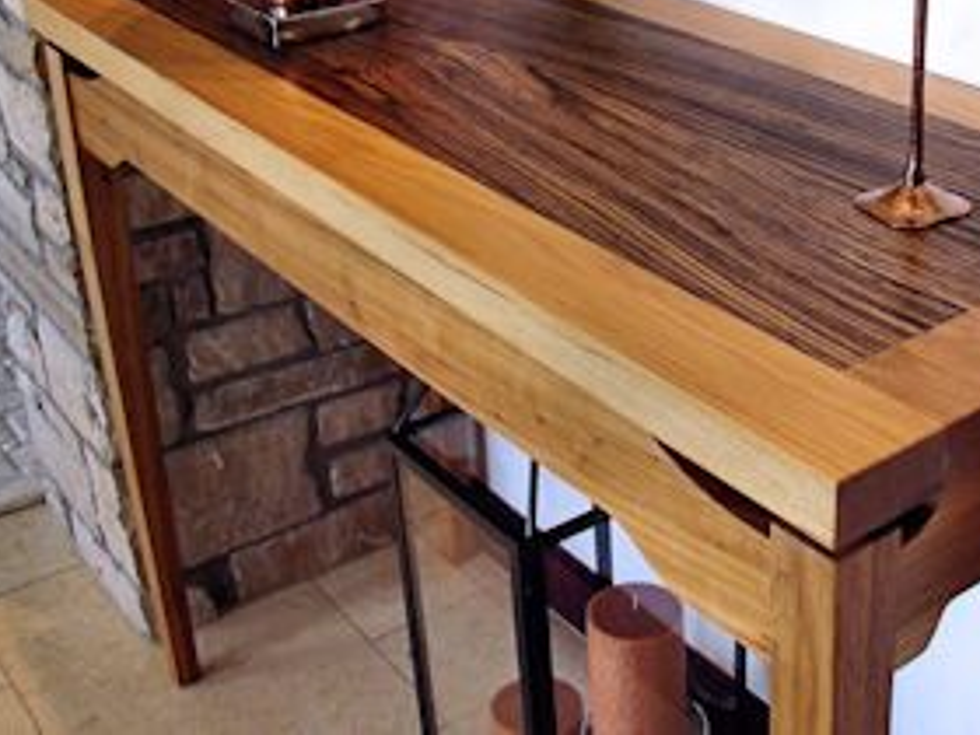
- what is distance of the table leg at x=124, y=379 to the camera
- About 2.6 metres.
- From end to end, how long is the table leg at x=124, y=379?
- About 0.7 metres.
